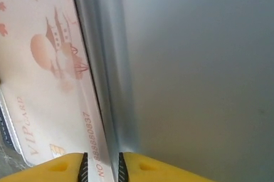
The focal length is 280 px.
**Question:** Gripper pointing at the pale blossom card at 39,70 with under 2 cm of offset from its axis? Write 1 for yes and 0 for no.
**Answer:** 0

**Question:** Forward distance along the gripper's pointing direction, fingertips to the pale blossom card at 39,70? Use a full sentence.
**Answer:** Along the gripper's pointing direction, the pale blossom card at 39,70 lies ahead of the fingertips by 0.9 in.

